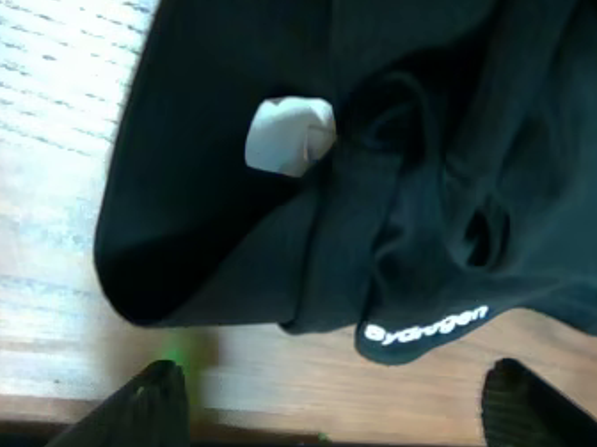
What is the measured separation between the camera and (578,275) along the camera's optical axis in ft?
0.637

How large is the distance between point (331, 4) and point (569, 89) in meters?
0.072

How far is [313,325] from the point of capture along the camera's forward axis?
0.207 m

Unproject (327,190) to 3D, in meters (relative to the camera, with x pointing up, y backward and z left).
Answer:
(0.010, -0.178, -0.009)

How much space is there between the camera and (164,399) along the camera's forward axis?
8.8 centimetres

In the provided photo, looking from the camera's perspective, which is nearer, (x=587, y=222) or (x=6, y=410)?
(x=587, y=222)

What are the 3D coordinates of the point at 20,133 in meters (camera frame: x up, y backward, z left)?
(0.027, -0.177, 0.083)

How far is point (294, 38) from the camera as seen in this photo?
0.496ft

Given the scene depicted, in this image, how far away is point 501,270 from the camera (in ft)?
0.612

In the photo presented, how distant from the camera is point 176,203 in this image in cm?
18.4

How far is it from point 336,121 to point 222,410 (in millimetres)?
215

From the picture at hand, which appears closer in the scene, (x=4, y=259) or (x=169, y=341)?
(x=4, y=259)

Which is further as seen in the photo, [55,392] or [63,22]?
[55,392]

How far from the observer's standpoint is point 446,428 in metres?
0.386

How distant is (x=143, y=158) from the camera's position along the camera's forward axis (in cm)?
17.4

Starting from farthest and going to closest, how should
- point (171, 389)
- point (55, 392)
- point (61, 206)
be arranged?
1. point (55, 392)
2. point (61, 206)
3. point (171, 389)

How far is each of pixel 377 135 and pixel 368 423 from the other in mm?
249

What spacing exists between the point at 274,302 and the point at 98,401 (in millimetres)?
158

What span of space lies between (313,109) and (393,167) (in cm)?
3.0

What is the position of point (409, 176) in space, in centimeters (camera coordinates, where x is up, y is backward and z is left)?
(1.4, -17.0, -3.3)

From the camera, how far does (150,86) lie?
0.160 metres

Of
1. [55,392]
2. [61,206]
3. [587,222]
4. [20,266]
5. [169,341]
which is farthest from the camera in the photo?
[55,392]

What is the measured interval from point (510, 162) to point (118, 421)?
5.19 inches
